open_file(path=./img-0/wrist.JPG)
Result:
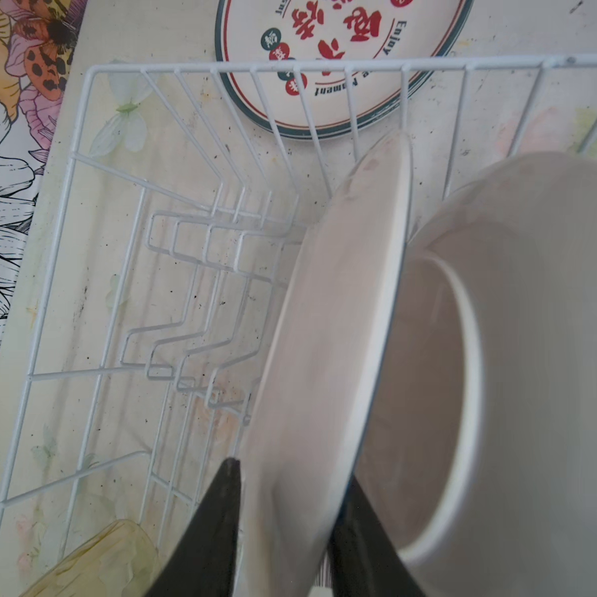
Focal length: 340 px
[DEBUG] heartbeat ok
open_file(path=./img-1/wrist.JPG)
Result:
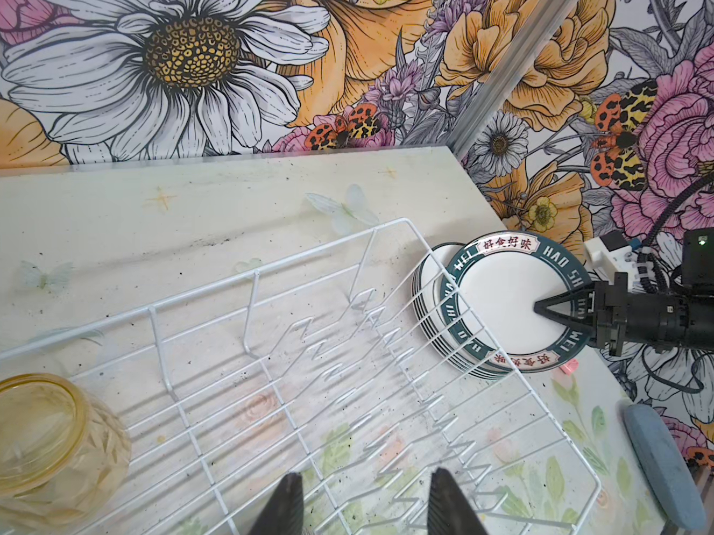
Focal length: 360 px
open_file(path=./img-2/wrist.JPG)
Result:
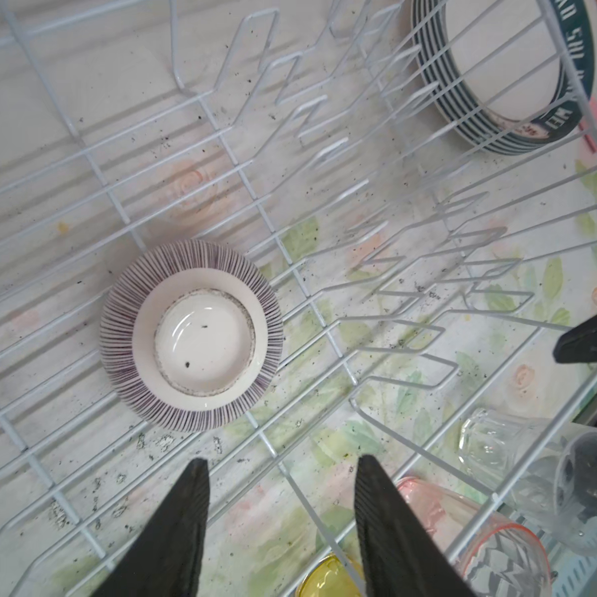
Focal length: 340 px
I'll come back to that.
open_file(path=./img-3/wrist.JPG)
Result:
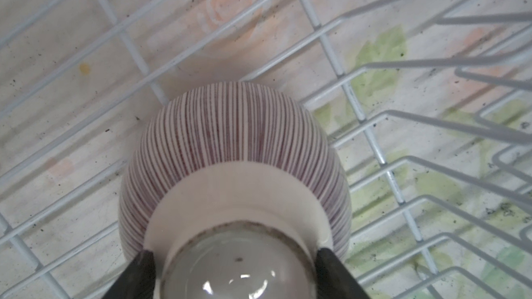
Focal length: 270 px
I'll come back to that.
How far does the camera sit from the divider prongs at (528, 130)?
Roughly 0.169 metres.
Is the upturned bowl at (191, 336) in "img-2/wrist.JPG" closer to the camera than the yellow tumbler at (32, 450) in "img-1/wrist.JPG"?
Yep.
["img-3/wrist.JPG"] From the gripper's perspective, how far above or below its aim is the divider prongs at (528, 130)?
0.002 metres up.
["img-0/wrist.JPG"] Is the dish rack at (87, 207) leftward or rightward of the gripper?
Left.
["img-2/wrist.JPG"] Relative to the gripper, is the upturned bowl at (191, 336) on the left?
Yep.
